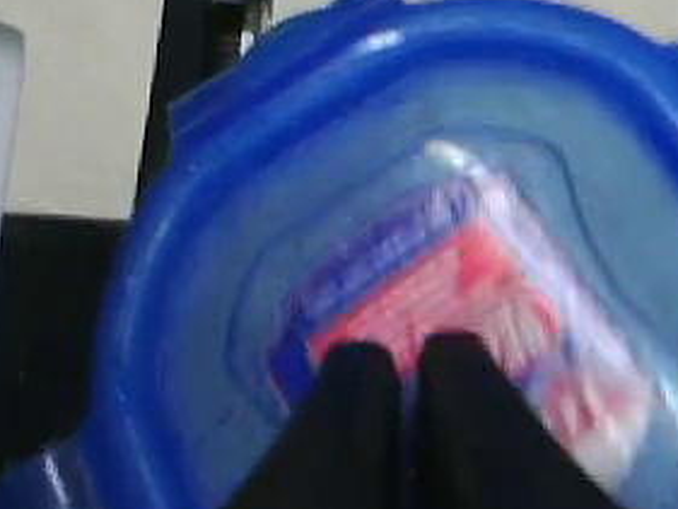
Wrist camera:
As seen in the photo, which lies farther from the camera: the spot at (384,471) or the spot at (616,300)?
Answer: The spot at (616,300)
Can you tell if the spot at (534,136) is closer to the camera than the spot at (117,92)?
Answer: Yes
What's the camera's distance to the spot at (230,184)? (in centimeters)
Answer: 14.0 cm
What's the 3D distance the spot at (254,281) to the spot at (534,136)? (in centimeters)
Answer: 3.6 cm
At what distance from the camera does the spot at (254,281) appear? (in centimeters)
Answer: 13.8 cm
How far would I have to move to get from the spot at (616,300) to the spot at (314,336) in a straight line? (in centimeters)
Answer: 3.3 cm
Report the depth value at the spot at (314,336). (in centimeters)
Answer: 13.4 cm
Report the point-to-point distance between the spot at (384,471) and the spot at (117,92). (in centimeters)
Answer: 27.8 cm
